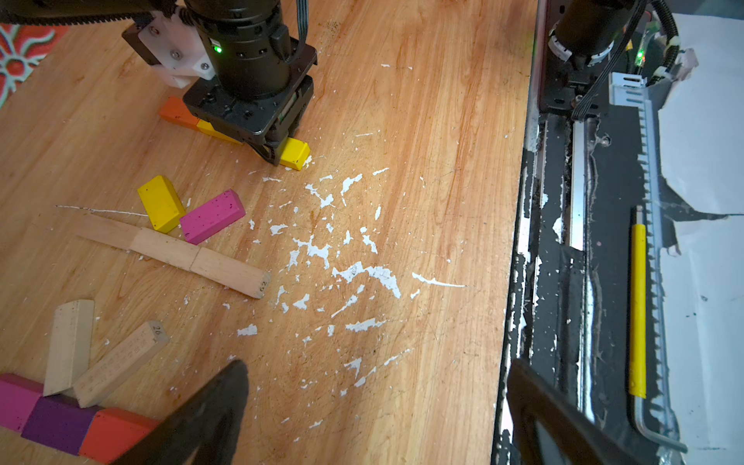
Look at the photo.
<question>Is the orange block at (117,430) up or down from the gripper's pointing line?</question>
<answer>For pointing at the orange block at (117,430), the required vertical shift in the gripper frame is down.</answer>
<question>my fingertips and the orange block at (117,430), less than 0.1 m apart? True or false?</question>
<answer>False</answer>
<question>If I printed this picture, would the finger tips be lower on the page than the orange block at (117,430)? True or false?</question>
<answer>False.</answer>
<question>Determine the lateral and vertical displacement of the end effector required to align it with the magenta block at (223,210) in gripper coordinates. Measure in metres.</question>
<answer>It's 0.162 m to the left and 0.024 m down.</answer>
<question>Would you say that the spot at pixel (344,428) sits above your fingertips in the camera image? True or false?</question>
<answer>False.</answer>
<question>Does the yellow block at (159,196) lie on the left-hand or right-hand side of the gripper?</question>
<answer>The yellow block at (159,196)? left.</answer>
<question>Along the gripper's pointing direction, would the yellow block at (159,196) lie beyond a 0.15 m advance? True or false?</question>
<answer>True</answer>
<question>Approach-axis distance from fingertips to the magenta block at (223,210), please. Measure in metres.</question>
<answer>It's 0.190 m.</answer>
